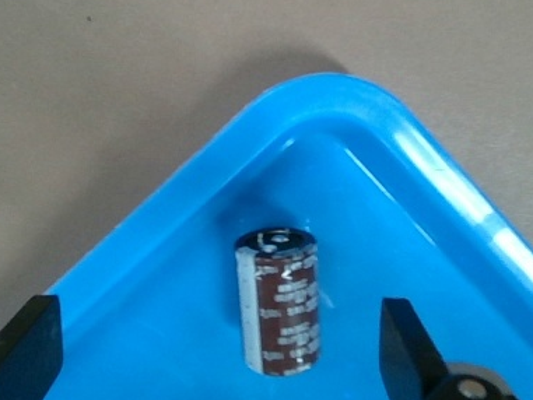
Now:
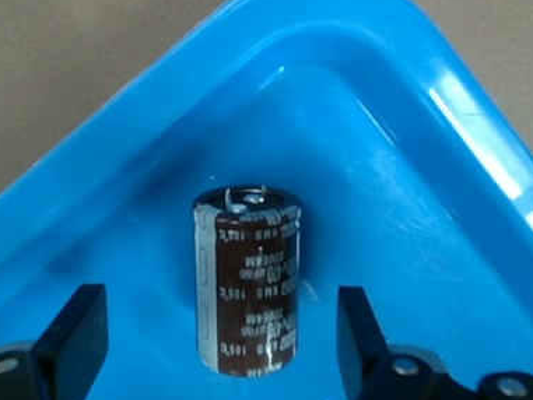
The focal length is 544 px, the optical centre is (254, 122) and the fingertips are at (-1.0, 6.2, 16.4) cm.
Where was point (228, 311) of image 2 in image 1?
[267, 327]
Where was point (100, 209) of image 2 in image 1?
[165, 253]
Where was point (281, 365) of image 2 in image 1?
[310, 365]
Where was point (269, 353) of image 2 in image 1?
[300, 356]
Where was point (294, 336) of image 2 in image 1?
[318, 342]
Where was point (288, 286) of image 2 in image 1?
[312, 304]
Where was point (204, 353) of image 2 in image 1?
[250, 359]
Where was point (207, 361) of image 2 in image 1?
[253, 366]
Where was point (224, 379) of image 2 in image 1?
[266, 379]
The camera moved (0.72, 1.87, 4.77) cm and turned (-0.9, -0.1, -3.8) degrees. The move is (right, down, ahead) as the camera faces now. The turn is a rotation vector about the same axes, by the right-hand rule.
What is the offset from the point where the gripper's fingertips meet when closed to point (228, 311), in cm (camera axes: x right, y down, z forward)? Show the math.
Match in image 1: (267, 327)
Lens distortion: small
Corrected for the turn = (267, 327) rotated by (0.9, 0.1, 3.8) degrees = (255, 318)
Disparity in x = 255 − 228 = 27 px
Pixels from centre = 255 − 254 = 1 px
Depth = (focal length × move right − pixels from centre × move ahead) ÷ disparity = (544 × 0.72 − 1 × 4.77) ÷ 27 = (391.68 − 4.77) ÷ 27 = 386.91 ÷ 27 = 14.3 cm
Right of the camera = (x − centre x) × depth ÷ focal length = (228 − 254) × 14.3 ÷ 544 = -0.7 cm
Down from the camera = (y − centre y) × depth ÷ focal length = (311 − 122) × 14.3 ÷ 544 = 5.0 cm
Offset = (right, down, depth) − fingertips = (-0.7, 5.0, 14.3) − (-1.0, 6.2, 16.4) = (0.3, -1.2, -2.1) cm
If I closed now, would that point be between the fingertips? maybe
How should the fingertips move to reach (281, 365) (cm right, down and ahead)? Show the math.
Match in image 1: (310, 365)
Lens distortion: small
Corrected for the turn = (310, 365) rotated by (0.9, 0.1, 3.8) degrees = (295, 358)
Disparity in x = 295 − 281 = 14 px
Pixels from centre = 295 − 254 = 41 px
Depth = (focal length × move right − pixels from centre × move ahead) ÷ disparity = (544 × 0.72 − 41 × 4.77) ÷ 14 = (391.68 − 195.57) ÷ 14 = 196.11 ÷ 14 = 14.0 cm
Right of the camera = (x − centre x) × depth ÷ focal length = (281 − 254) × 14.0 ÷ 544 = 0.7 cm
Down from the camera = (y − centre y) × depth ÷ focal length = (365 − 122) × 14.0 ÷ 544 = 6.3 cm
Offset = (right, down, depth) − fingertips = (0.7, 6.3, 14.0) − (-1.0, 6.2, 16.4) = (1.7, 0.1, -2.4) cm
If I closed now, would that point be between the fingertips? yes
